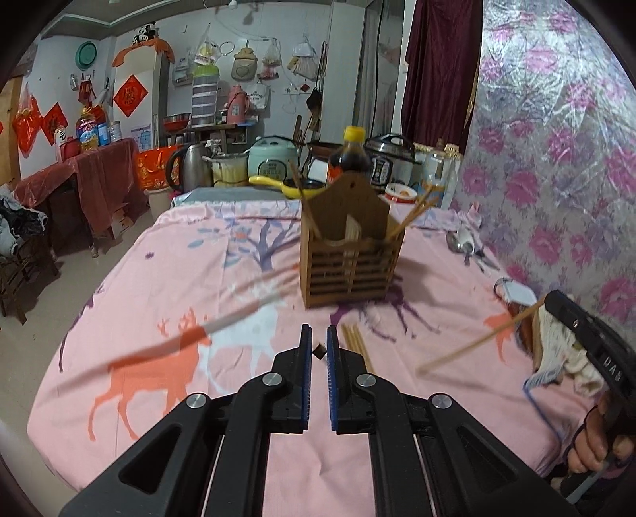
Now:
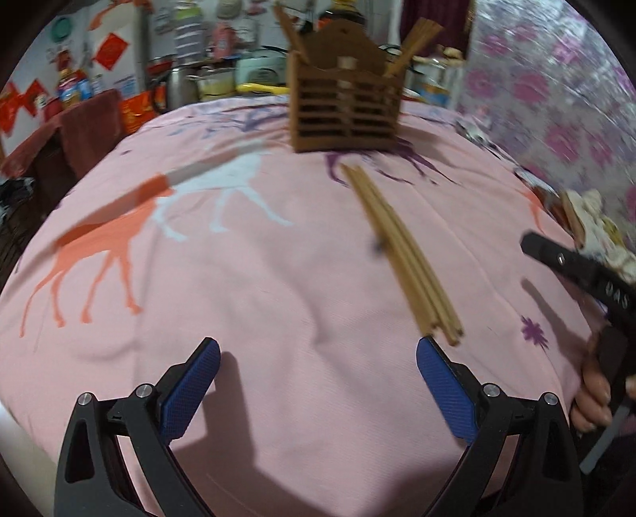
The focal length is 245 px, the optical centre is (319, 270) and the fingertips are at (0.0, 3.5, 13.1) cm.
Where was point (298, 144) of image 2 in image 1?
[309, 301]
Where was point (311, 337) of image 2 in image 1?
[319, 469]
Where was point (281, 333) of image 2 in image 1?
[303, 466]
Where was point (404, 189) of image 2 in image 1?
[387, 349]
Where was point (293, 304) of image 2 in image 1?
[309, 451]
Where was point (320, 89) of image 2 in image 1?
[328, 260]
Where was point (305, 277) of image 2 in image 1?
[315, 434]
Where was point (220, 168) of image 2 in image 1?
[246, 321]
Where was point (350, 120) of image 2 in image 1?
[352, 281]
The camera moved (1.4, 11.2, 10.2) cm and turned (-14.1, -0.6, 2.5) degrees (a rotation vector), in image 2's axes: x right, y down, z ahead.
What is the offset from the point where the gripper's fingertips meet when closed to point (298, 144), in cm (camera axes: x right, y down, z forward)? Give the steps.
Same point in image 1: (309, 301)
Lens distortion: too large to triangulate
Estimated depth ≈ 27.7 cm
Right of the camera ≈ -2.6 cm
Down from the camera ≈ -15.8 cm
Offset = (right, down, depth) − fingertips = (-2.6, -15.8, 27.7) − (0.0, 3.5, 13.1) = (-2.6, -19.3, 14.6) cm
Between the fingers? no
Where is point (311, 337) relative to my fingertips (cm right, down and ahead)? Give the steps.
Same point in image 1: (319, 469)
Lens distortion: too large to triangulate
Estimated depth ≈ 12.7 cm
Right of the camera = (x − centre x) × depth ÷ focal length = (311 − 319) × 12.7 ÷ 245 = -0.4 cm
Down from the camera = (y − centre y) × depth ÷ focal length = (337 − 270) × 12.7 ÷ 245 = 3.5 cm
Offset = (right, down, depth) − fingertips = (-0.4, 3.5, 12.7) − (0.0, 3.5, 13.1) = (-0.4, 0.0, -0.4) cm
Between the fingers? yes
